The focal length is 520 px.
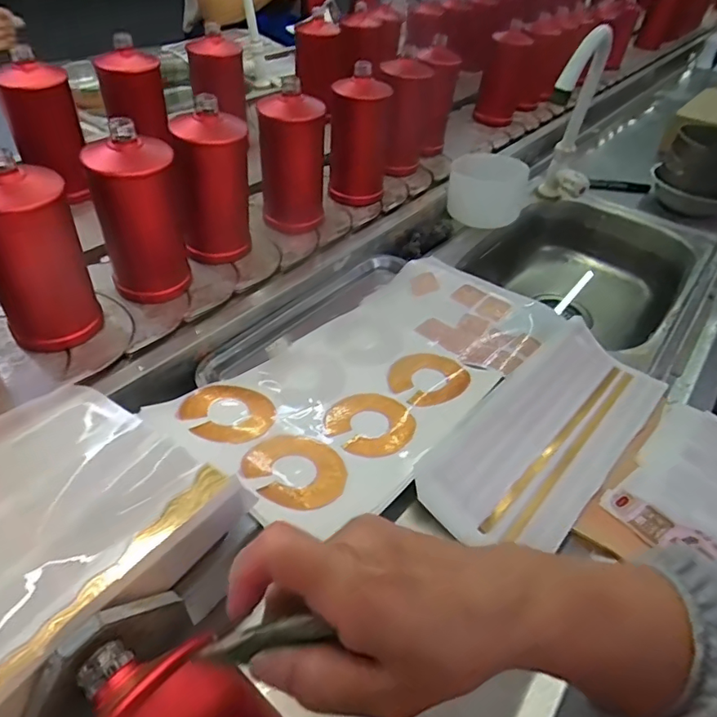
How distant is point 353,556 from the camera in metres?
0.208

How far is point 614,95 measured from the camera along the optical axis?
5.140 feet

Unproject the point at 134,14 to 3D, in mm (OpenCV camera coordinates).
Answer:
(-675, -1037, 1574)

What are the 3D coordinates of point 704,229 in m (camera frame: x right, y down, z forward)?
(0.615, -0.230, 0.928)

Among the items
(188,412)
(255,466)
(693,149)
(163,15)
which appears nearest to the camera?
(255,466)

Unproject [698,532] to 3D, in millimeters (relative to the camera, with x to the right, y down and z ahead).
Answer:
(291, 148, 447)

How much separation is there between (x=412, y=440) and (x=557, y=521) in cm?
16.9

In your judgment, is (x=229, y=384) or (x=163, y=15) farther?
(x=163, y=15)

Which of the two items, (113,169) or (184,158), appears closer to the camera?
(113,169)

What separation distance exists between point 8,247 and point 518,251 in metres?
0.863

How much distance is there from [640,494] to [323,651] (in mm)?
383

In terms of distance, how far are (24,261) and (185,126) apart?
0.772 ft

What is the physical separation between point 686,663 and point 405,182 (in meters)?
0.795

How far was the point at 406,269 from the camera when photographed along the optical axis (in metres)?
0.721

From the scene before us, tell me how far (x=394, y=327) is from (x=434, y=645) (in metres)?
0.461

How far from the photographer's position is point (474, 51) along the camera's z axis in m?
1.164

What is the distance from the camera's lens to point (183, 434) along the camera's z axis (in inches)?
18.29

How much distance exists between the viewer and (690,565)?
0.279 m

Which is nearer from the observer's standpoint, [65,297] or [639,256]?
[65,297]

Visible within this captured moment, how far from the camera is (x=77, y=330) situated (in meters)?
0.542

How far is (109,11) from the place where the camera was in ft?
5.071

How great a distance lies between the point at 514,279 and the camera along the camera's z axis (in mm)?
1090

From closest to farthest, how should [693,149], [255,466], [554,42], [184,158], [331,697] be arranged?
[331,697], [255,466], [184,158], [693,149], [554,42]
